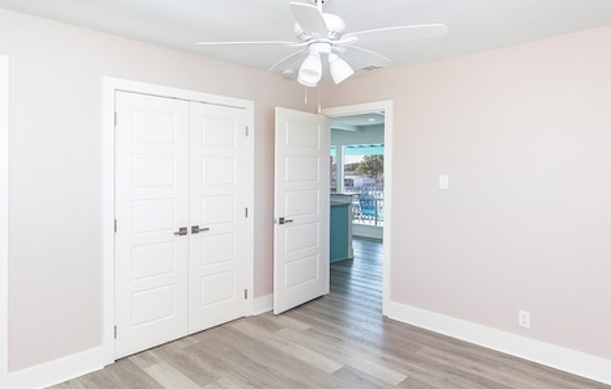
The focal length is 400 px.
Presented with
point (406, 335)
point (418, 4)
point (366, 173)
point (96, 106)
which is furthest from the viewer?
point (366, 173)

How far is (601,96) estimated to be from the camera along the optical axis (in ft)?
9.00

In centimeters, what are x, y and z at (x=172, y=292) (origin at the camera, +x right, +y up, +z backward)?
(-111, -82, -331)

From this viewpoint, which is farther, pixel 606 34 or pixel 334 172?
pixel 334 172

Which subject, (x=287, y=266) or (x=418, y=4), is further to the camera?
(x=287, y=266)

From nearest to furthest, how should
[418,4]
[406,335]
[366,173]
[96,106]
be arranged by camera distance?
[418,4]
[96,106]
[406,335]
[366,173]

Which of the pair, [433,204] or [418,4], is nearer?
[418,4]

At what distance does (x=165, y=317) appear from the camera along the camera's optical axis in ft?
10.7

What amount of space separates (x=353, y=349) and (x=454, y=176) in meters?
1.70

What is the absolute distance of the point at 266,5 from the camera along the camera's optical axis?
2.33 meters

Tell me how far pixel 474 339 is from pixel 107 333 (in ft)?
9.58

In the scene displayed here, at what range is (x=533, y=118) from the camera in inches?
120

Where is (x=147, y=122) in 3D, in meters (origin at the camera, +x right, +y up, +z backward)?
(-1.24, 0.56, -3.08)

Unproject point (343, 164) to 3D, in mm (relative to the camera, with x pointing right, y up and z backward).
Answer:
(900, 724, -9518)

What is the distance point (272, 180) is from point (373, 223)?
17.8ft

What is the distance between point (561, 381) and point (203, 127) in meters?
3.30

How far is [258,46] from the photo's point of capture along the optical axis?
309 cm

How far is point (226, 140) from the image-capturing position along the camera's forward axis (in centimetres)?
363

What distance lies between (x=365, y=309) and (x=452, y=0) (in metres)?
2.97

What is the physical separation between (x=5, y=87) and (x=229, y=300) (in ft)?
7.90

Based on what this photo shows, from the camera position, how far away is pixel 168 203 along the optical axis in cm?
324

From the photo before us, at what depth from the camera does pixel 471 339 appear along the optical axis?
3.40m

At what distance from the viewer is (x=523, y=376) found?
2824mm
